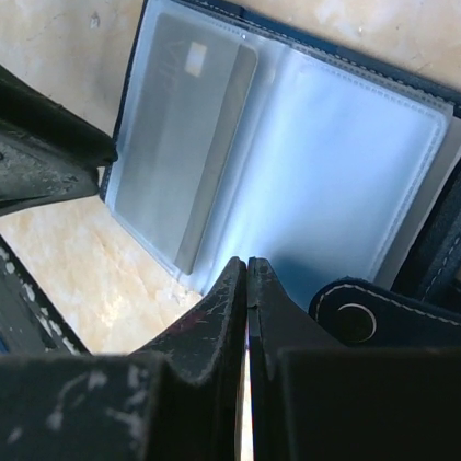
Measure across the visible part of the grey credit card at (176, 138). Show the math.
Physical size: about 8.5 cm
Endpoints: (145, 238), (210, 31)
Size in pixels = sqrt((210 - 145)^2 + (238 - 31)^2) = 217 px
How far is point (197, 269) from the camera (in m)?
0.176
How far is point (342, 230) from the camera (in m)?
0.133
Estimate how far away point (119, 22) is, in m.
0.216
